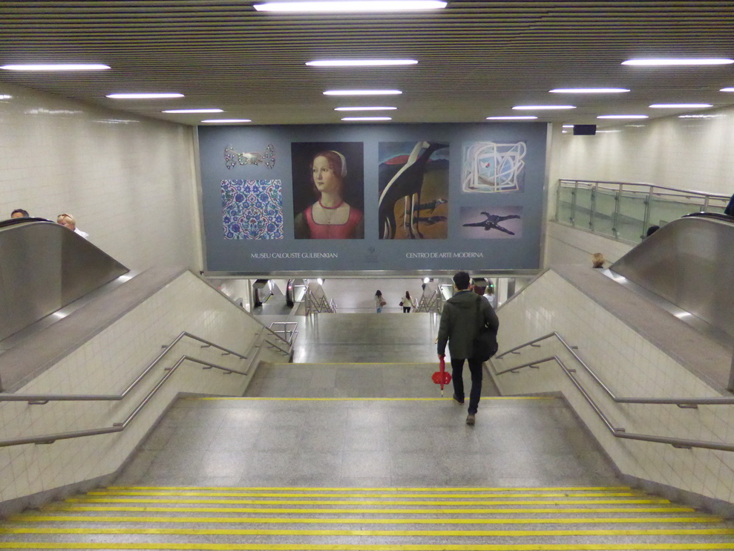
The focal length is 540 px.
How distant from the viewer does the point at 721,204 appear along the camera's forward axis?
7.91 metres

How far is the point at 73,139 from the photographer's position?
7.86 m

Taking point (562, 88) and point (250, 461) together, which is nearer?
point (250, 461)

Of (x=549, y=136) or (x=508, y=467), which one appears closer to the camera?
(x=508, y=467)

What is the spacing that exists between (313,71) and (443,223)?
7878mm

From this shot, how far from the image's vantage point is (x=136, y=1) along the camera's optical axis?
10.4ft

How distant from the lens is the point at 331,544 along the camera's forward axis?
108 inches

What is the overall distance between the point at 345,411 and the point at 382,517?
217 centimetres

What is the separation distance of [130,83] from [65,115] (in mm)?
1979

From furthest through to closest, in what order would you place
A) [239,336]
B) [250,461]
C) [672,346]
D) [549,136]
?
1. [549,136]
2. [239,336]
3. [250,461]
4. [672,346]

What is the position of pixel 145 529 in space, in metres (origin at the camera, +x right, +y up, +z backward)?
(-1.18, -1.36, -2.85)

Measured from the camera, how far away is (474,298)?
4604 mm

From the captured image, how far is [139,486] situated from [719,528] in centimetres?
374

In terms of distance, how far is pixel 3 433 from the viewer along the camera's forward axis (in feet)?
9.79

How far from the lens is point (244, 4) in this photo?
10.7 ft

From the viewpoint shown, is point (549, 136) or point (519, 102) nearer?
point (519, 102)

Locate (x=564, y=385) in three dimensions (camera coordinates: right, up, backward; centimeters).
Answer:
(201, -112, -546)

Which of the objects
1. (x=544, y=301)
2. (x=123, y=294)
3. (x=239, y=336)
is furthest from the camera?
(x=239, y=336)

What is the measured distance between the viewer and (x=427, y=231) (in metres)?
13.1

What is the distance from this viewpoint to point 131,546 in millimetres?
2685

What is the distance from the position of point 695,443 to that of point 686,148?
1036cm

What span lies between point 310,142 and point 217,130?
2.29 metres

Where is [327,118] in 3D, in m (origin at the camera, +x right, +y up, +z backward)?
(-0.84, 3.35, -11.44)
